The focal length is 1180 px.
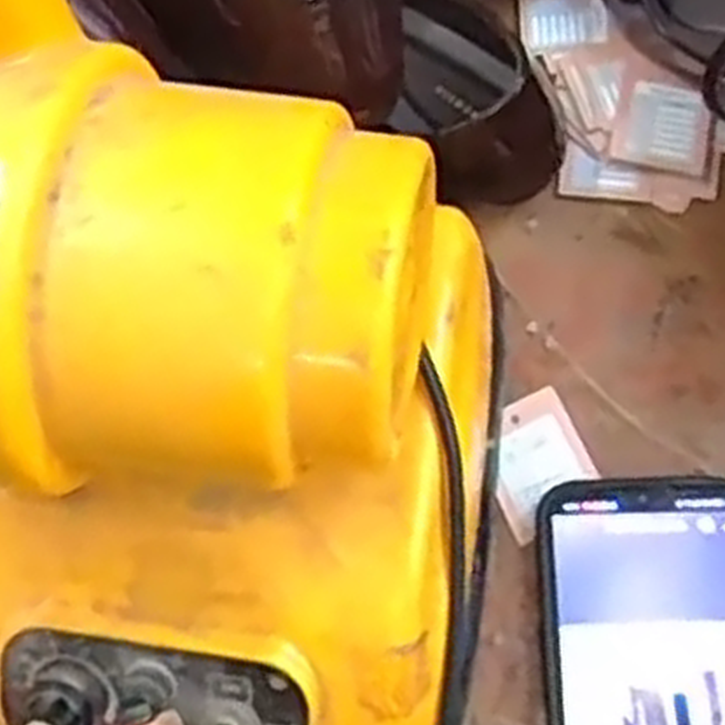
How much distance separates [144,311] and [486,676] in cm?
21.9

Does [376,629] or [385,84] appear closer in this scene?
[376,629]

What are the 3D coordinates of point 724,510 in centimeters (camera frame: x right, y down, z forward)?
(13.2, 5.3, 43.9)

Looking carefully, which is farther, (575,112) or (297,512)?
(575,112)

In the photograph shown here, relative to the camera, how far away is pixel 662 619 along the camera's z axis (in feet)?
1.416

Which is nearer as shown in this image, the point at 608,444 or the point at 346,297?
the point at 346,297

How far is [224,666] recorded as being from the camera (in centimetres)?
38.6

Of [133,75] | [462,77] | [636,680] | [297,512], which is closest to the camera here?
[133,75]

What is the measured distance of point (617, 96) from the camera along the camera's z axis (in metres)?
0.495

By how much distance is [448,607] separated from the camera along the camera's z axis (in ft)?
1.274

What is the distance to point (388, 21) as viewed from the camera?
0.423 meters

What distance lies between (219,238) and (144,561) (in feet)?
0.470

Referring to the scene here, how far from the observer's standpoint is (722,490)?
1.447 ft

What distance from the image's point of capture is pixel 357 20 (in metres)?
0.421

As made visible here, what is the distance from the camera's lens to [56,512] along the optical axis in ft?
1.290

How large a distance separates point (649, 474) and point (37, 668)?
0.744 ft

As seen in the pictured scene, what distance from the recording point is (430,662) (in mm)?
391

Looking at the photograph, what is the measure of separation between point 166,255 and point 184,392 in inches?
1.37

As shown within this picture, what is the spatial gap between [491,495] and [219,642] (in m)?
0.121

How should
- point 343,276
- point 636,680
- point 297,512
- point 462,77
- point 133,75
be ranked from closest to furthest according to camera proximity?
point 343,276
point 133,75
point 297,512
point 636,680
point 462,77

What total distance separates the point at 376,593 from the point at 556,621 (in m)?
0.087

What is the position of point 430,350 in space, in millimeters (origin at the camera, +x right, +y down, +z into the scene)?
(23, -5, 391)

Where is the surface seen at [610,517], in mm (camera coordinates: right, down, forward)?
(91, 55, 442)
